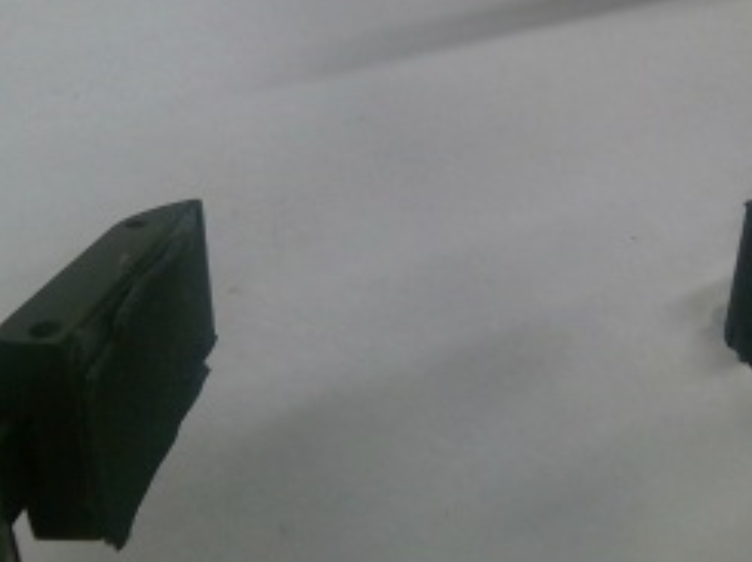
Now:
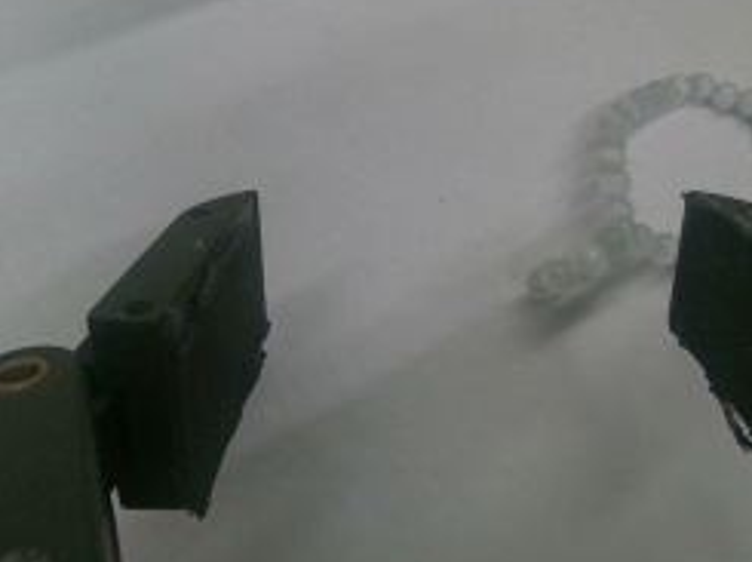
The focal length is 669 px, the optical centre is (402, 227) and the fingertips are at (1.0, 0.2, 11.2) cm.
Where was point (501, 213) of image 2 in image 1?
[686, 257]
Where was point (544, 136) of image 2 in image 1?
[726, 198]
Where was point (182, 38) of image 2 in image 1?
[418, 78]
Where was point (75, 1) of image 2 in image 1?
[331, 37]
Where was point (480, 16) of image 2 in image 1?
[671, 89]
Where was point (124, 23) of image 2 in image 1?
[370, 59]
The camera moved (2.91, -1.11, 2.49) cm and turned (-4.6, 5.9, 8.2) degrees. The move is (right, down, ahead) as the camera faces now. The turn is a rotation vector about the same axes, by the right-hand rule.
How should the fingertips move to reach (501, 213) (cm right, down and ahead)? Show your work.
In image 1: (686, 257)
Lens distortion: small
Corrected for the turn = (686, 257) rotated by (4.6, -5.9, -8.2) degrees = (606, 169)
Parallax in x = 606 - 501 = 105 px
Pixels from centre = 606 - 402 = 204 px
Depth = (focal length * move right - pixels from centre * move ahead) / parallax = (669 * 2.91 - 204 * 2.49) / 105 = (1946.79 - 507.96) / 105 = 1438.83 / 105 = 13.7 cm
Right of the camera = (x - centre x) * depth / focal length = (501 - 402) * 13.7 / 669 = 2.0 cm
Down from the camera = (y - centre y) * depth / focal length = (213 - 227) * 13.7 / 669 = -0.3 cm
Offset = (right, down, depth) - fingertips = (2.0, -0.3, 13.7) - (1.0, 0.2, 11.2) = (1.0, -0.5, 2.5) cm
Between the fingers? no
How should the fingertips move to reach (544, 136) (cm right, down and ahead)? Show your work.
In image 1: (726, 198)
Lens distortion: small
Corrected for the turn = (726, 198) rotated by (4.6, -5.9, -8.2) degrees = (637, 107)
Parallax in x = 637 - 544 = 93 px
Pixels from centre = 637 - 402 = 235 px
Depth = (focal length * move right - pixels from centre * move ahead) / parallax = (669 * 2.91 - 235 * 2.49) / 93 = (1946.79 - 585.15) / 93 = 1361.64 / 93 = 14.6 cm
Right of the camera = (x - centre x) * depth / focal length = (544 - 402) * 14.6 / 669 = 3.1 cm
Down from the camera = (y - centre y) * depth / focal length = (136 - 227) * 14.6 / 669 = -2.0 cm
Offset = (right, down, depth) - fingertips = (3.1, -2.0, 14.6) - (1.0, 0.2, 11.2) = (2.1, -2.2, 3.4) cm
Between the fingers? no
